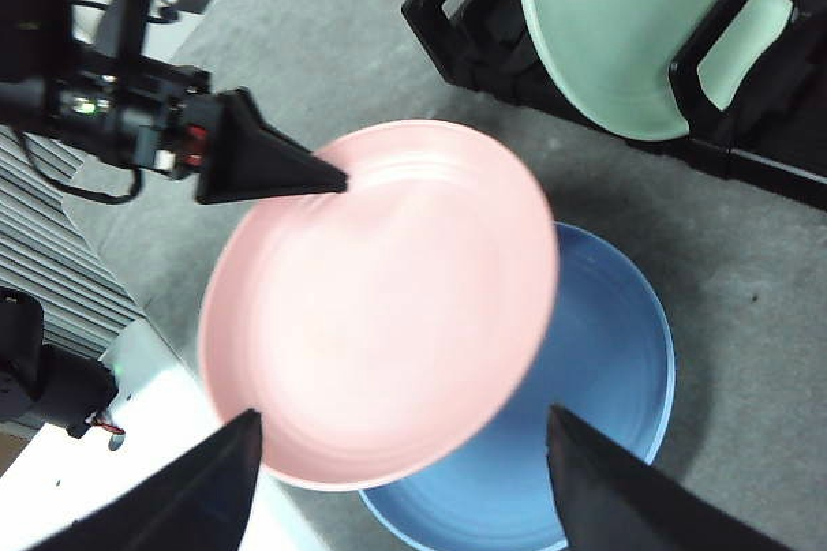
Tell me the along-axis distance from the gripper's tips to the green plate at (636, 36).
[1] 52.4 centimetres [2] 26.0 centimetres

2

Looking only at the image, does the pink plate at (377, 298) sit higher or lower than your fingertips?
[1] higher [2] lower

1

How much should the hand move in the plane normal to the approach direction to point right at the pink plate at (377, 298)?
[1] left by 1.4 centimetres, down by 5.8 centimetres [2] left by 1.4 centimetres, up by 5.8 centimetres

1

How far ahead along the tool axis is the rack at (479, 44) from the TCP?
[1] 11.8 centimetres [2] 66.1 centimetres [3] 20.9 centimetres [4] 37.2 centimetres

4

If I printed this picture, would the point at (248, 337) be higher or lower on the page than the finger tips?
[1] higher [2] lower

1

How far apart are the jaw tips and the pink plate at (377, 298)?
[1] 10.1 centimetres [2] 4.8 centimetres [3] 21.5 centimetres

3

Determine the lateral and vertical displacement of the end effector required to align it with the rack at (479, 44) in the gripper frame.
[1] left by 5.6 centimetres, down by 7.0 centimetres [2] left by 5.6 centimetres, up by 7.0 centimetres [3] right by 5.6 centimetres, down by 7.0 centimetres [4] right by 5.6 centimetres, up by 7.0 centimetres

4

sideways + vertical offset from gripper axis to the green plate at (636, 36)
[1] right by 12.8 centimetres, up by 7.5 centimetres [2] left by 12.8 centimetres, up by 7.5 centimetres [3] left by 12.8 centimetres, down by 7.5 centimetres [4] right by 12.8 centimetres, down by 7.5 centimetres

1

